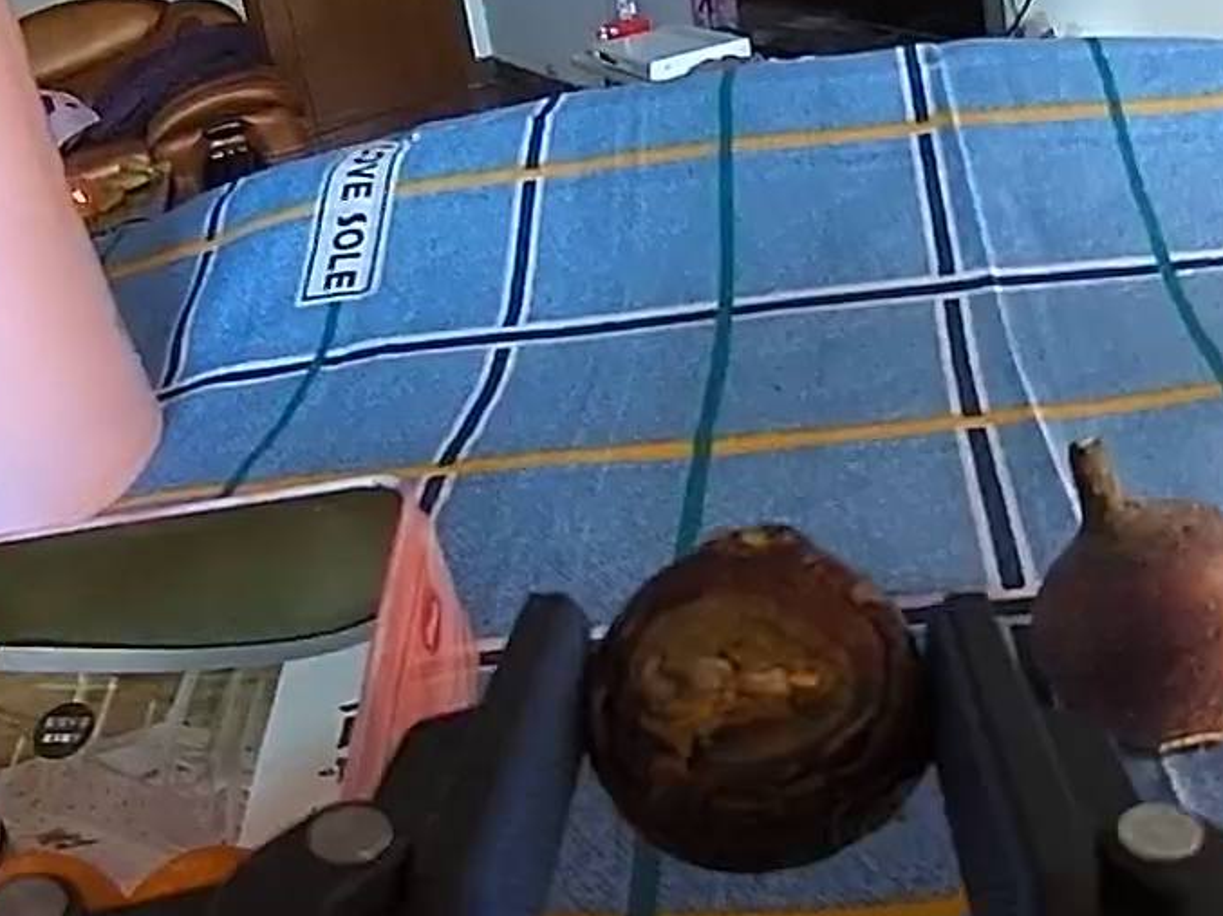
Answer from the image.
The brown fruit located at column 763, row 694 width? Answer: Looks like 3.7 centimetres.
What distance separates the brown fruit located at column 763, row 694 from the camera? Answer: I'd estimate 10.6 centimetres.
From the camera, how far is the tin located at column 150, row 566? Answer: Roughly 23.7 centimetres from the viewpoint.
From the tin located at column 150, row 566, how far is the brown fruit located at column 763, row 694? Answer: Best guess: 19.8 centimetres.
